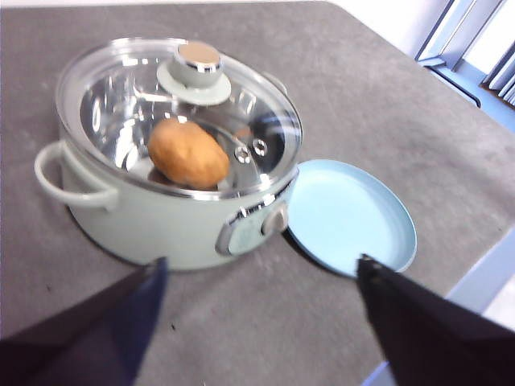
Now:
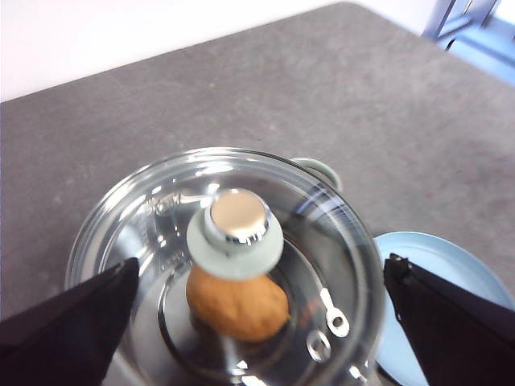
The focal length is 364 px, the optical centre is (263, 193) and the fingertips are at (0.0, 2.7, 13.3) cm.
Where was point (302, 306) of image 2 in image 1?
[238, 169]
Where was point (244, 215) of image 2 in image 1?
[203, 57]
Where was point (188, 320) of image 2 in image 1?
[146, 174]
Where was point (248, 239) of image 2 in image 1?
[203, 69]
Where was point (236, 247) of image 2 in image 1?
[194, 76]
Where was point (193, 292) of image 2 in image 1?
[154, 140]
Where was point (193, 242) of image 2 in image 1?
[162, 77]
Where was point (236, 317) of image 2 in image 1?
[186, 158]
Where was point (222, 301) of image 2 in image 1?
[177, 144]
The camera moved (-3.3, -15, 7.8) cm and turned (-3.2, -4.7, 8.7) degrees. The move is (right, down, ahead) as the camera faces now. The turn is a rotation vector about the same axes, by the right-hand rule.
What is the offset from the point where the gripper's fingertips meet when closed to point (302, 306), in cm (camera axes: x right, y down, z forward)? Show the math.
Same point in image 1: (238, 169)
Lens distortion: small
Corrected for the turn = (238, 169) rotated by (3.2, 4.7, -8.7) degrees = (263, 150)
Shift in y = 150 − 306 = -156 px
Pixels from centre = 150 − 193 = -43 px
Depth = (focal length × move down − pixels from centre × move ahead) / shift = (364 × (-15) − (-43) × 7.8) / (-156) = (-5460 − (-335.4)) / (-156) = -5124.6 / (-156) = 32.9 cm
Right of the camera = (x − centre x) × depth / focal length = (302 − 263) × 32.9 / 364 = 3.5 cm
Down from the camera = (y − centre y) × depth / focal length = (306 − 193) × 32.9 / 364 = 10.2 cm
From the fingertips = (right, down, depth) − fingertips = (3.5, 10.2, 32.9) − (0.0, 2.7, 13.3) = (3.5, 7.5, 19.6) cm
Would the fingertips close on that exact spot? no
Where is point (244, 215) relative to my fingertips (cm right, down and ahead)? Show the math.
Same point in image 1: (203, 57)
Lens distortion: small
Corrected for the turn = (203, 57) rotated by (3.2, 4.7, -8.7) degrees = (211, 44)
Shift in y = 44 − 215 = -171 px
Pixels from centre = 44 − 193 = -149 px
Depth = (focal length × move down − pixels from centre × move ahead) / shift = (364 × (-15) − (-149) × 7.8) / (-171) = (-5460 − (-1162.2)) / (-171) = -4297.8 / (-171) = 25.1 cm
Right of the camera = (x − centre x) × depth / focal length = (244 − 263) × 25.1 / 364 = -1.3 cm
Down from the camera = (y − centre y) × depth / focal length = (215 − 193) × 25.1 / 364 = 1.5 cm
From the fingertips = (right, down, depth) − fingertips = (-1.3, 1.5, 25.1) − (0.0, 2.7, 13.3) = (-1.3, -1.2, 11.8) cm
Would the fingertips close on that exact spot? no
